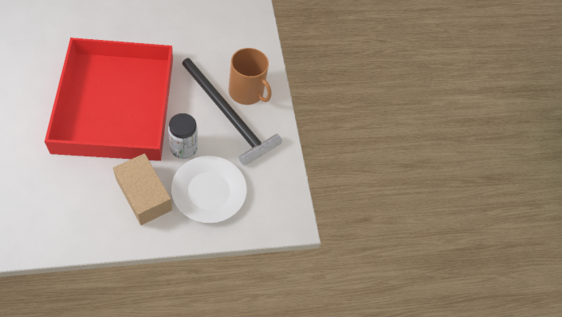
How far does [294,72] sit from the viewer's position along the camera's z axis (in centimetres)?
217.3

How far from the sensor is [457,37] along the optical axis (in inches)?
94.80

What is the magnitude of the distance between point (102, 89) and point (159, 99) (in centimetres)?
14.1

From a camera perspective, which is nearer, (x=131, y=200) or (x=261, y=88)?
(x=131, y=200)

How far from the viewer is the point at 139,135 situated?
3.965ft

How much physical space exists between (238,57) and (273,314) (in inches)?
33.16

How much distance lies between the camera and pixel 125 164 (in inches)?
43.40

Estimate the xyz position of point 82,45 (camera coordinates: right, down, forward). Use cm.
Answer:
(-49.5, -28.1, 128.0)

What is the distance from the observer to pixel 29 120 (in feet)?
3.905

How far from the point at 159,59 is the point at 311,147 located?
82.0cm

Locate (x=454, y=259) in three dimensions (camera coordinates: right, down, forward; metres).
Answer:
(0.606, 0.352, 1.845)

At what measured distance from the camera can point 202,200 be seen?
114.7 cm

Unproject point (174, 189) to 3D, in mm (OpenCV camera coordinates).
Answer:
(-237, 69, 1138)

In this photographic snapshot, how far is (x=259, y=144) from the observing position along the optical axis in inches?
47.91

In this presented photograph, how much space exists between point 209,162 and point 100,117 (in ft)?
0.936

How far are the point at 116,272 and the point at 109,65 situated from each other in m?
0.702

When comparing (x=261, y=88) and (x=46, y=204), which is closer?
(x=46, y=204)

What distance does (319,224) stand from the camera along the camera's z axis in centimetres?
183.6

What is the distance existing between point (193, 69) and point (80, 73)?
279 millimetres

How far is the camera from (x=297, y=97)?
6.915ft
